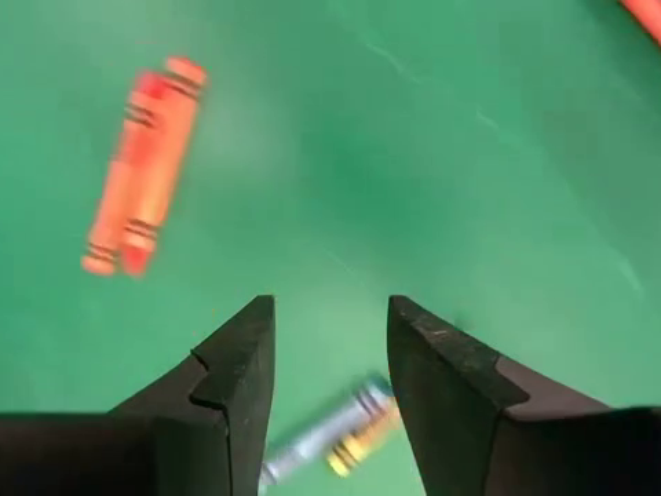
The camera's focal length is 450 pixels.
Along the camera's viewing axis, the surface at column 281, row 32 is 17 cm out.
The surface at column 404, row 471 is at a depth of 21 cm.
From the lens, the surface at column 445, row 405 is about 8 cm away.
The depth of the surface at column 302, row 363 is 20 cm.
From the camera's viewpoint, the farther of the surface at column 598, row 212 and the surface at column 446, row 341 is the surface at column 598, row 212.
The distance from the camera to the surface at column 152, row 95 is 17 cm.
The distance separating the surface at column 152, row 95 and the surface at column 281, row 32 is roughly 6 cm.
